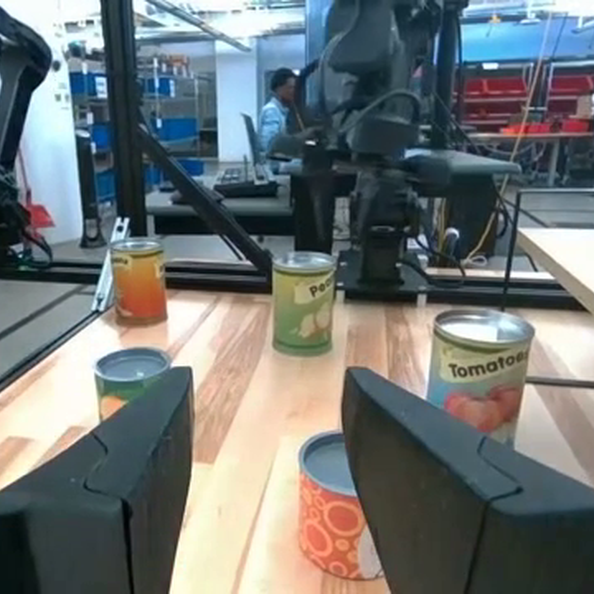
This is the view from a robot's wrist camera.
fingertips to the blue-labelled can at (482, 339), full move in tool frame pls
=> It's 6.7 inches right, 3.8 inches down and 9.5 inches forward in the gripper's frame.
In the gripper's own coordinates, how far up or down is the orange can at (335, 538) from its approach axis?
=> For the arm to point straight at the orange can at (335, 538), its up/down shift in the gripper frame is 6.7 inches down.
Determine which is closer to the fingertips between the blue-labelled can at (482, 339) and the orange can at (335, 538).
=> The orange can — that one's closer.
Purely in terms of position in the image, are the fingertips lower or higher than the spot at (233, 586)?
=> The fingertips are higher in the image.
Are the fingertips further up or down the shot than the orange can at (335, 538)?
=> In the shot, the fingertips appear further up.
